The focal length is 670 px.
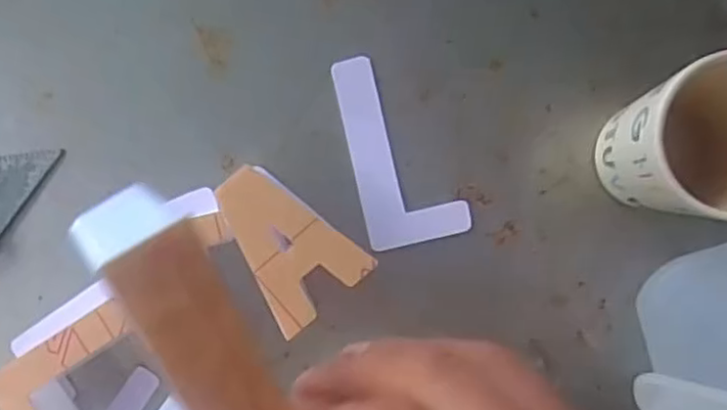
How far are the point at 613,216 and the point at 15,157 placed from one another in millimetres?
343

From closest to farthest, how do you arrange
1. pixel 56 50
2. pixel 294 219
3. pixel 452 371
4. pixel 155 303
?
pixel 155 303 < pixel 452 371 < pixel 294 219 < pixel 56 50

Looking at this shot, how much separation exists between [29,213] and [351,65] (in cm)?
20.4

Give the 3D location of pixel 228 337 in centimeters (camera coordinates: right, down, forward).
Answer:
(-3.0, 2.9, 14.5)

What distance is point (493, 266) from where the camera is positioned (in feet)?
1.290

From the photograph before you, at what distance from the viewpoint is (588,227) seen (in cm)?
39.8

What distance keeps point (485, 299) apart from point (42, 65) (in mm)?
288

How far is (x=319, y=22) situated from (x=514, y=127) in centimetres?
12.7

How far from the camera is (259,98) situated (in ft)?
1.275

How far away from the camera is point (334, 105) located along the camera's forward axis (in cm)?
39.0

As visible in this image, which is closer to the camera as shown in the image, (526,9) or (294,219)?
(294,219)

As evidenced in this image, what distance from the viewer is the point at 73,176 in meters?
0.376

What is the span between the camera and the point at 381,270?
38.6 cm

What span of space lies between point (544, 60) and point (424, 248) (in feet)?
0.417

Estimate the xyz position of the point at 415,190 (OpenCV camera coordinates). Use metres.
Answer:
(0.029, -0.008, 0.390)

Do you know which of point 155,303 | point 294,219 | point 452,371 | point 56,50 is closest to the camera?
point 155,303

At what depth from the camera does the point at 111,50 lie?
0.382m

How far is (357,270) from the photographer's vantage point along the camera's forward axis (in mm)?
343

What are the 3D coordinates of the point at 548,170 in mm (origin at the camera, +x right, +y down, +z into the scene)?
(104, -19, 399)

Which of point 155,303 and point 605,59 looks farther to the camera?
point 605,59

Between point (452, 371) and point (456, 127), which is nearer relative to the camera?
point (452, 371)

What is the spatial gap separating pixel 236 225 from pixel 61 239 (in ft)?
0.375

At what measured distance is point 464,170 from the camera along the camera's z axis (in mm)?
394
